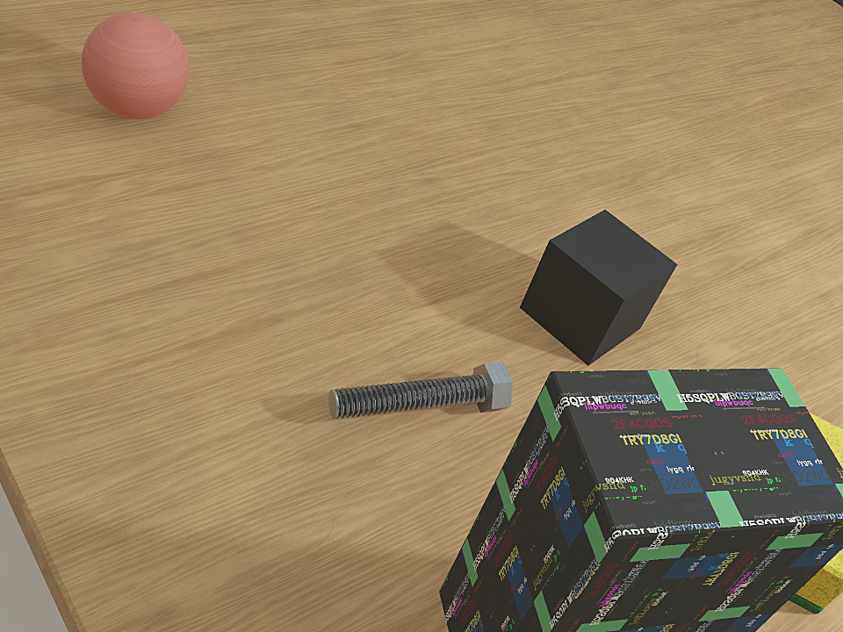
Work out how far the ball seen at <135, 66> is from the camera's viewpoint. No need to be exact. 58 cm
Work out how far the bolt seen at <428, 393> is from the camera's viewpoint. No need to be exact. 50 cm
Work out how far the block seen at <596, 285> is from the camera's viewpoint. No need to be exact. 54 cm
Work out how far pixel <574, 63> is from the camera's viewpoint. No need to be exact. 83 cm
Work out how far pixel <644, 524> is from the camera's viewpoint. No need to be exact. 29 cm
